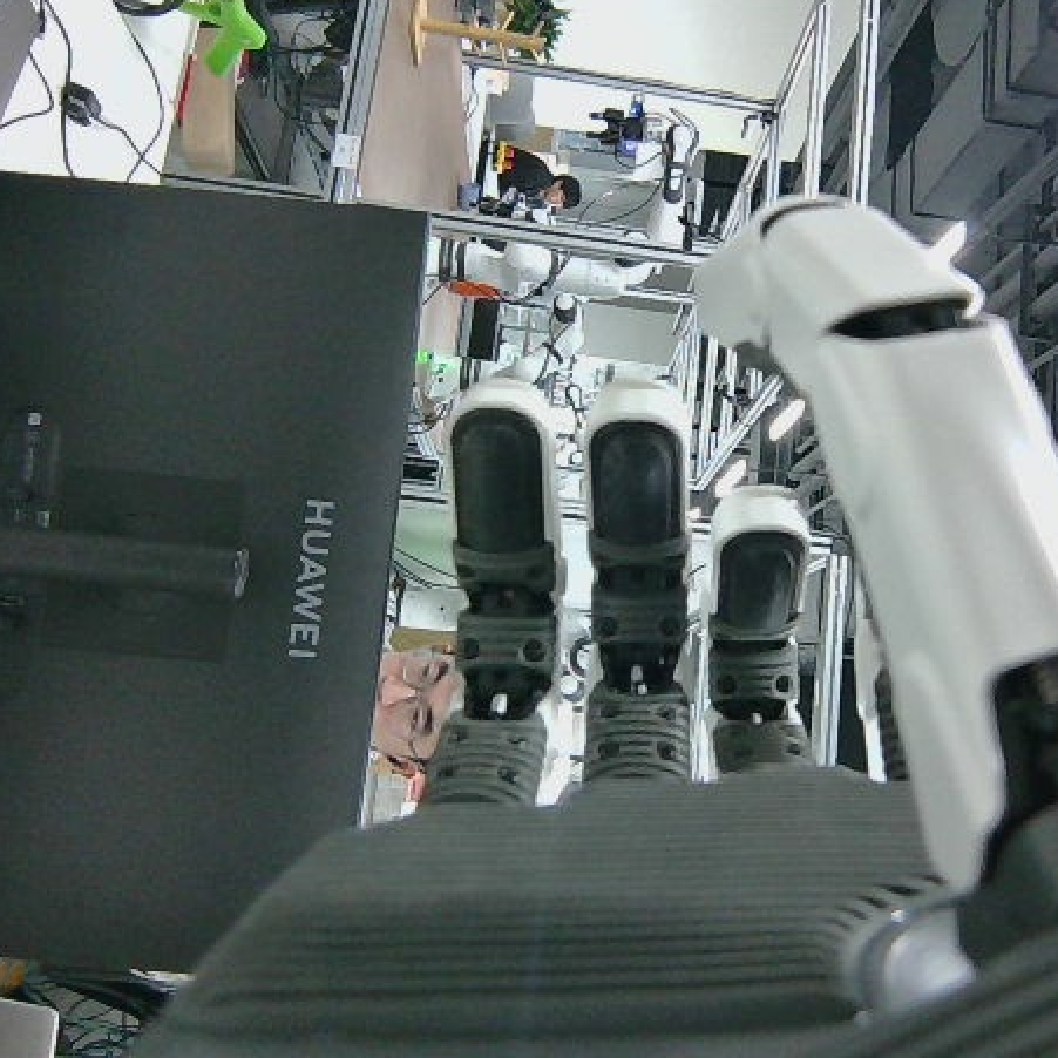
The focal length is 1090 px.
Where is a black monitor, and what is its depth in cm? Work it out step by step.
Location: (174, 376)
Edge pixels: (105, 965), (191, 191)
Span in the image = √((191 − 105)² + (965 − 191)²) = 779 px
Actual span ≈ 52.3 cm
Distance from the camera = focal length × actual span ÷ span in the image = 1090 × 52.3 ÷ 779 = 73.2 cm
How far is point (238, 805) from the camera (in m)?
0.715
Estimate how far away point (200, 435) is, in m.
0.742
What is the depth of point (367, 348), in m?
0.760
